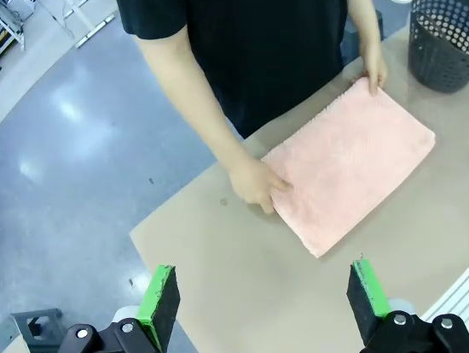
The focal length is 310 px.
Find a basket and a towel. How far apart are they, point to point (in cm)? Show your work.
Basket: at (454, 38), depth ≈ 72.6 cm
Towel: at (348, 158), depth ≈ 71.3 cm
Offset in the image plane ≈ 52.3 cm
Depth offset = 72.6 − 71.3 = 1.3 cm
Distance = √(offset in the image plane² + depth offset²) = √(52.3² + 1.3²) = 52.3 cm
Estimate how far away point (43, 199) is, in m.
1.956
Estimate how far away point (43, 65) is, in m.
2.492
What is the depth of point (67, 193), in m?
1.927
